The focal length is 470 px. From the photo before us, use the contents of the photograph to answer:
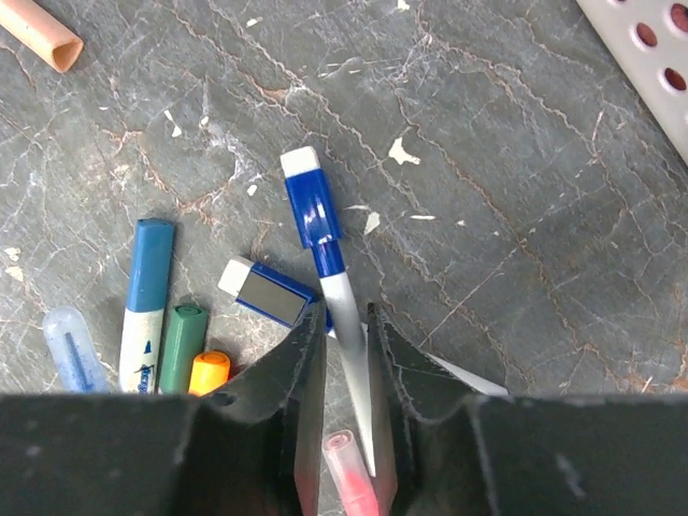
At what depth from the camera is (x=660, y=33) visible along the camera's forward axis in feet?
0.39

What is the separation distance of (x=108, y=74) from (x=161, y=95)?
0.02m

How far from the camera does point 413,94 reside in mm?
151

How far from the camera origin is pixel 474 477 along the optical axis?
1.29 inches

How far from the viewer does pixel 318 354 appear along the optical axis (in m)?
0.11

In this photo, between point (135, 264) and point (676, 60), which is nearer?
point (676, 60)

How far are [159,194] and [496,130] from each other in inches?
4.54

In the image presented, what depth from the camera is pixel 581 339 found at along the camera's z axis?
6.44 inches

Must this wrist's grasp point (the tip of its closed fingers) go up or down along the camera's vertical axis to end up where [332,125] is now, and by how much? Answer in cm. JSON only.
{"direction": "up", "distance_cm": 6.1}

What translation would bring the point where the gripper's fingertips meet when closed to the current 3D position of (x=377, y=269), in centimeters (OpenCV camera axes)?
(1.1, -1.3, 1.2)

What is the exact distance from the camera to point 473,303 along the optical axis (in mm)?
163

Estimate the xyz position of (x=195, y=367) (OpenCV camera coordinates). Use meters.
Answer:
(-0.051, 0.037, 0.159)

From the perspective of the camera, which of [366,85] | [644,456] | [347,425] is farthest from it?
[347,425]

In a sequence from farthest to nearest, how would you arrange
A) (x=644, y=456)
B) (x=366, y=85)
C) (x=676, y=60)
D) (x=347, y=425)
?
(x=347, y=425)
(x=366, y=85)
(x=676, y=60)
(x=644, y=456)

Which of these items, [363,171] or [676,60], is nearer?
[676,60]

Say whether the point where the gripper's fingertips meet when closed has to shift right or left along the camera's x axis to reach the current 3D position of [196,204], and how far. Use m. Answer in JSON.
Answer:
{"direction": "left", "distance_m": 0.052}

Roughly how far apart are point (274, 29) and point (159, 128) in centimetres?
5.0

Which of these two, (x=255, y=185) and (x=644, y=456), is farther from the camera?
(x=255, y=185)

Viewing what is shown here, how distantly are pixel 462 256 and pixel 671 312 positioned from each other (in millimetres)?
77

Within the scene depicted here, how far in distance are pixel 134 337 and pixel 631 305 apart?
0.17 m

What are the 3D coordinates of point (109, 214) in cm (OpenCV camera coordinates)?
(-8.1, -1.5, 16.2)

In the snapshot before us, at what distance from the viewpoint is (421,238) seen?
0.523 ft

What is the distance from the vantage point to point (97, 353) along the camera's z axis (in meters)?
0.16

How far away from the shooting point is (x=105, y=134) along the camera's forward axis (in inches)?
6.18

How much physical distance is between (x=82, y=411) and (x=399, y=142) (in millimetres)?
135

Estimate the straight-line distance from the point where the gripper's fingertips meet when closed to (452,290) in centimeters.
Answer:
3.9

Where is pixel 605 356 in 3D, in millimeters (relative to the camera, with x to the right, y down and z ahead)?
(94, 35, 164)
